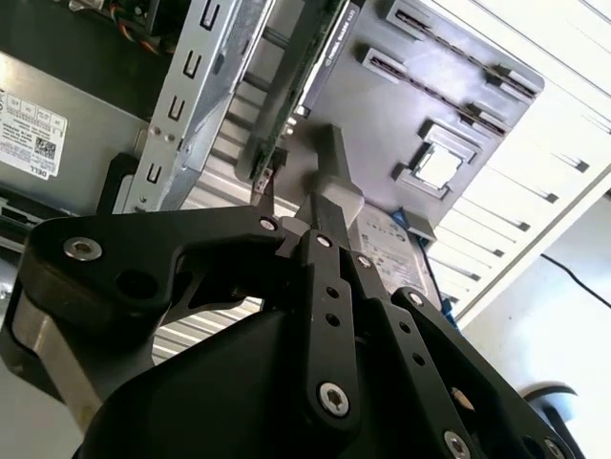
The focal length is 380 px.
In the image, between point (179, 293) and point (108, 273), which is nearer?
point (108, 273)

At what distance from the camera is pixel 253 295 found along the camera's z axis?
11.1 centimetres

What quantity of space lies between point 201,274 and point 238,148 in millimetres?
284

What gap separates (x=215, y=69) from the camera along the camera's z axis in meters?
0.18

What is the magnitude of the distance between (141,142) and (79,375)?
0.540ft

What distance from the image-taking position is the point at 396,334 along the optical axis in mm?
87

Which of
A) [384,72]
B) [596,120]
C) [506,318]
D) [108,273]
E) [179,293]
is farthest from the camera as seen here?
[506,318]

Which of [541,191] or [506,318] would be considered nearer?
[541,191]

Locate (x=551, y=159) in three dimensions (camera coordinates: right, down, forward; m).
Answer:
(0.242, -0.068, 0.367)

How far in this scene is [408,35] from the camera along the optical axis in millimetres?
305

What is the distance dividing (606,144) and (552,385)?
1883 mm

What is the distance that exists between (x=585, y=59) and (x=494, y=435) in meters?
0.36

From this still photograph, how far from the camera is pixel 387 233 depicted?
0.35 meters

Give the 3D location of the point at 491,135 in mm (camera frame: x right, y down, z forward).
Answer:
(170, -85, 342)

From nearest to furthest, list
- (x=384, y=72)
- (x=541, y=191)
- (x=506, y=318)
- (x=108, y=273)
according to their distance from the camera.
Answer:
(x=108, y=273)
(x=384, y=72)
(x=541, y=191)
(x=506, y=318)

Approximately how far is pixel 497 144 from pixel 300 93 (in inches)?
8.15

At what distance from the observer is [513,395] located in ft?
0.29

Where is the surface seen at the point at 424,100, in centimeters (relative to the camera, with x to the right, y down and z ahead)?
(10.6, -11.3, 33.2)

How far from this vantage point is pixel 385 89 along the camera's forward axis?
0.33 meters

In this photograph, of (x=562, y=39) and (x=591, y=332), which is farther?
(x=591, y=332)

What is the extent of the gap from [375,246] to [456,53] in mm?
173

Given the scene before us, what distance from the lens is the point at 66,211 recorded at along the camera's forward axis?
0.23m

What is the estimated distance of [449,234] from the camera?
1.358ft
